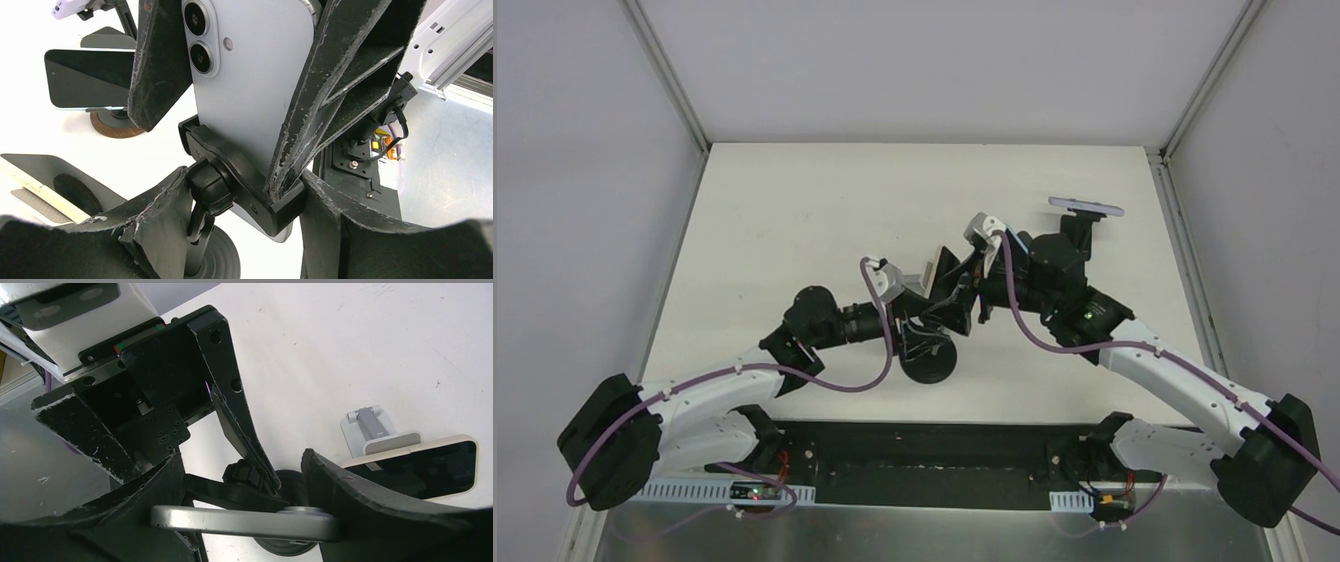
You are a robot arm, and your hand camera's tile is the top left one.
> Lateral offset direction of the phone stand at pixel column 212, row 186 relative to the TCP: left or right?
left
